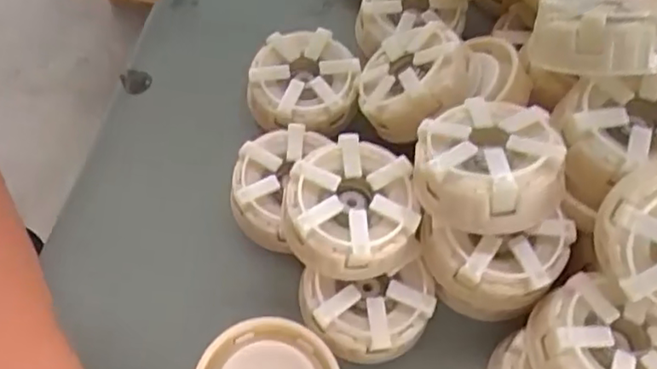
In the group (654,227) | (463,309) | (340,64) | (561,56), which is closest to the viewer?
(654,227)

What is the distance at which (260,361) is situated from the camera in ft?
0.899

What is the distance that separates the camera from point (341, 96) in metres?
0.336

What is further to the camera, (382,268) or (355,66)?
(355,66)

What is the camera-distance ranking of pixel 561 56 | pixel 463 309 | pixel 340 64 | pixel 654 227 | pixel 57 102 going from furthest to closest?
pixel 57 102 > pixel 340 64 > pixel 463 309 > pixel 561 56 > pixel 654 227

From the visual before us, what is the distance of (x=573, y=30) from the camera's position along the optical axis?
0.267m

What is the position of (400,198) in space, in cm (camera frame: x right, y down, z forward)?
(3.2, 0.7, 29.0)

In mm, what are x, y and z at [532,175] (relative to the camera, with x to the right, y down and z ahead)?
(81, -3, 256)

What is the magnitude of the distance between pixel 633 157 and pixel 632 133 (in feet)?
0.036

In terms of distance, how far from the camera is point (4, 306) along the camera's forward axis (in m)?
0.255

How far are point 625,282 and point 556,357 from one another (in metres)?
0.041

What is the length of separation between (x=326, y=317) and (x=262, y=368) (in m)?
0.036

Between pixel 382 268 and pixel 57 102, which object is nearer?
pixel 382 268

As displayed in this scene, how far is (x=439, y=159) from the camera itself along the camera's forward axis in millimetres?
268

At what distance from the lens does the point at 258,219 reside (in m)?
0.310

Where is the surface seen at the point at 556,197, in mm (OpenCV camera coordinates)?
(94, 5, 268)

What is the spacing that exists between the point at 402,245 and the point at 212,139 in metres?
0.266

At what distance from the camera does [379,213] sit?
0.938ft

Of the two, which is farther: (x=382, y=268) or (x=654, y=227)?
(x=382, y=268)

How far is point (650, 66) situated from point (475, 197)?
93 mm

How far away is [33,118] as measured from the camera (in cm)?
113.4

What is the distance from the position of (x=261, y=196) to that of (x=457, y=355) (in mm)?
120

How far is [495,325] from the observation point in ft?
1.025
